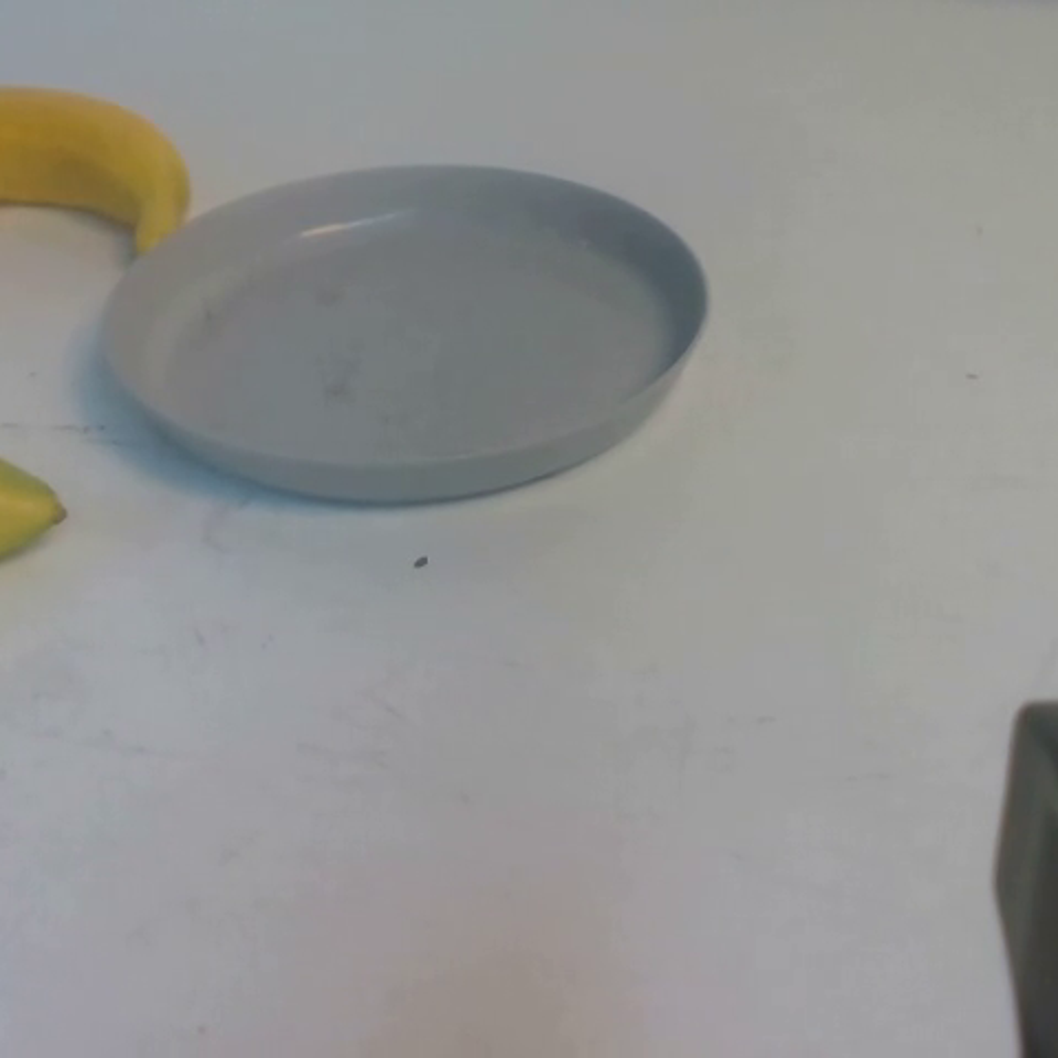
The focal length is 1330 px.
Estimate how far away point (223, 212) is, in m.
0.486
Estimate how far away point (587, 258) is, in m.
0.501
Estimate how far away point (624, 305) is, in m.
0.475
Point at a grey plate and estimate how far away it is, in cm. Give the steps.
Pixel: (389, 336)
Endpoints: (102, 335), (695, 335)
Span in the image = 695 - 102 = 593 px
Real span: about 19.1 cm
Distance = focal length * real span / span in the image = 1330 * 19.1 / 593 = 42.8 cm
